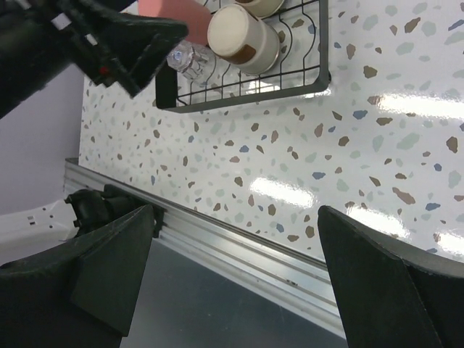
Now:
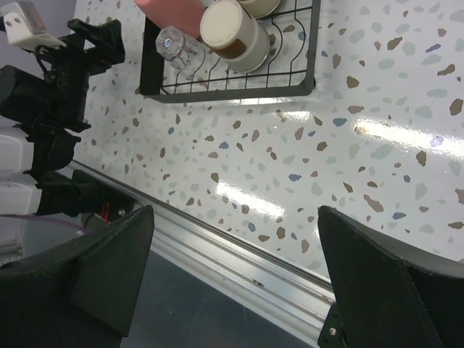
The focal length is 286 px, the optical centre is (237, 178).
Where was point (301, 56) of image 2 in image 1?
[313, 51]
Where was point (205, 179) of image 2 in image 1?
[229, 184]
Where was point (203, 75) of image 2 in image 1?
[216, 81]
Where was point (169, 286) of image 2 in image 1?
[205, 290]
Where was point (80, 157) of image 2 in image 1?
[109, 172]
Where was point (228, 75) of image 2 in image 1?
[240, 79]
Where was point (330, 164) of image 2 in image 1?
[354, 158]
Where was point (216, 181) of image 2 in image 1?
[240, 185]
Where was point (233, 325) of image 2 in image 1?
[271, 325]
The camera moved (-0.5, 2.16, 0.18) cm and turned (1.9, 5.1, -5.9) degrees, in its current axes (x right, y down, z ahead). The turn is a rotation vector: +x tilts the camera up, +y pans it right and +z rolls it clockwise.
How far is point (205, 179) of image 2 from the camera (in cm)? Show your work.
Match in image 1: (229, 184)
Lens distortion: small
Corrected for the turn = (229, 184) rotated by (-1.9, -5.1, 5.9) degrees = (202, 191)
Disparity in y = 191 - 179 = 12 px
Pixels from centre = 191 - 178 = 13 px
Depth = (focal length · move down - pixels from centre · move ahead) / disparity = (286 · 2.16 - 13 · 0.18) / 12 = (617.76 - 2.34) / 12 = 615.42 / 12 = 51.3 cm
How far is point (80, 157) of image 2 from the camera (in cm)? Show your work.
Match in image 1: (109, 172)
Lens distortion: small
Corrected for the turn = (109, 172) rotated by (-1.9, -5.1, 5.9) degrees = (78, 166)
Disparity in y = 166 - 157 = 9 px, too small to triangulate
Depth by eye ≈ 66.6 cm
